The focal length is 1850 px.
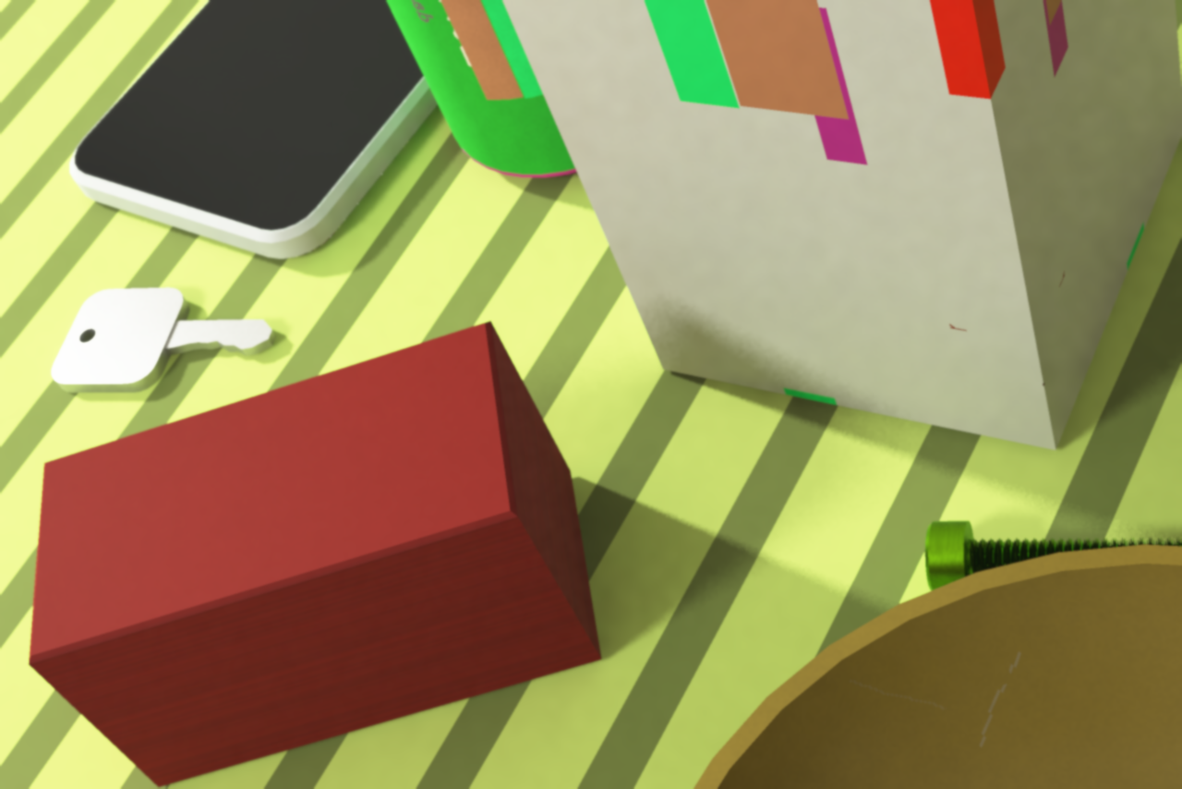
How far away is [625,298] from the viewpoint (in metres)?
0.349

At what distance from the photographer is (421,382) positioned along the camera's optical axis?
0.290m

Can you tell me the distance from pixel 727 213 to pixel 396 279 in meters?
0.104

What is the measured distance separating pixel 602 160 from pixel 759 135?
0.105ft

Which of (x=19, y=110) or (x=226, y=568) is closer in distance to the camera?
(x=226, y=568)

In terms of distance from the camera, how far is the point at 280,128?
399mm

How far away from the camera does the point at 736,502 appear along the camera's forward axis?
0.312 metres

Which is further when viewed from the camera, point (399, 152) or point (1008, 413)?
point (399, 152)

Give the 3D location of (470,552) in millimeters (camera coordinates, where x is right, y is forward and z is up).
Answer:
(-18, 274, -23)

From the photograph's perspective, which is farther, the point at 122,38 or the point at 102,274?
the point at 122,38

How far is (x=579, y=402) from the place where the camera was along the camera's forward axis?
0.336m

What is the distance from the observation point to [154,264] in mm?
397

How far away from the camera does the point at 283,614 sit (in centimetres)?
27.9

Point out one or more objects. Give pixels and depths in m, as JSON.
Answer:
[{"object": "key", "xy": [143, 340], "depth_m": 0.378}]

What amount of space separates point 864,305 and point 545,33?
0.216 feet

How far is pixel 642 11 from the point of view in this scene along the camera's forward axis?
25.7 cm

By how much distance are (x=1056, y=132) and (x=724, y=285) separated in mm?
61

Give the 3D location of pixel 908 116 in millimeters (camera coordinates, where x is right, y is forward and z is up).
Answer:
(43, 250, 38)
